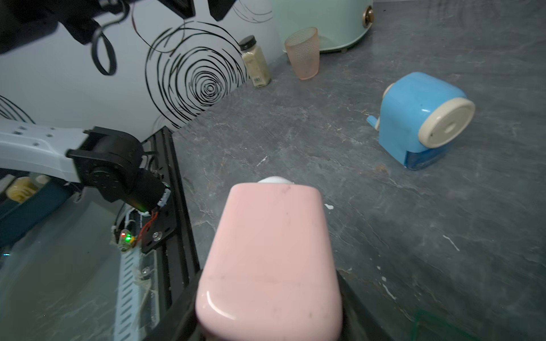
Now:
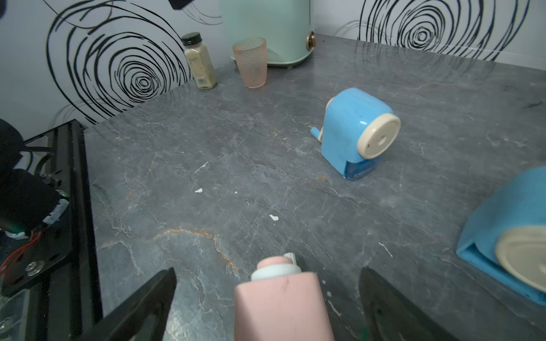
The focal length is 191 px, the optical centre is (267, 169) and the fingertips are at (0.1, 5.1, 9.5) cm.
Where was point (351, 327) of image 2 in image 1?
[406, 311]
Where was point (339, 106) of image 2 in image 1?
[397, 94]
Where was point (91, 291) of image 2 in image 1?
[191, 255]
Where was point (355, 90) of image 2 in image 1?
[418, 74]
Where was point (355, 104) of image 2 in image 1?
[417, 90]
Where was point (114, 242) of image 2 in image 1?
[202, 221]
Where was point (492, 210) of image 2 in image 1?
out of view
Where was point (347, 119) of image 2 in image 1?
[407, 107]
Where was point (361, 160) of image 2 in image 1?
[424, 149]
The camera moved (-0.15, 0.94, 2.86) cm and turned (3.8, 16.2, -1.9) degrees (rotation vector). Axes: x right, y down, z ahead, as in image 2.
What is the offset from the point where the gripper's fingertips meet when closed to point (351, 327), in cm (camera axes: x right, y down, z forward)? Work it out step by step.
Same point in image 1: (406, 311)
Lens distortion: small
Without the rotation = (406, 311) rotated by (-3.8, -16.2, 1.9) degrees = (336, 313)
Parallax in x = 336 − 351 = -15 px
Pixels from centre = 336 − 267 = 69 px
Depth = (focal length × move right − pixels from centre × move ahead) ÷ parallax = (191 × (-0.15) − 69 × 2.86) ÷ (-15) = (-28.65 − 197.34) ÷ (-15) = -225.99 ÷ (-15) = 15.1 cm
Right of the camera ≈ 6.6 cm
Down from the camera ≈ 11.7 cm
Offset = (right, down, depth) − fingertips = (6.6, 11.7, 15.1) − (0.1, 5.1, 9.5) = (6.5, 6.6, 5.6) cm
Between the fingers? no
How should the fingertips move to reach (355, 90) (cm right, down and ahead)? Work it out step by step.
Same point in image 1: (418, 74)
Lens distortion: small, but non-square pixels can throw off triangulation
Depth ≈ 22.0 cm
Right of the camera ≈ 10.1 cm
Down from the camera ≈ -8.5 cm
Offset = (right, down, depth) − fingertips = (10.1, -8.5, 22.0) − (0.1, 5.1, 9.5) = (10.0, -13.6, 12.5) cm
Between the fingers? no
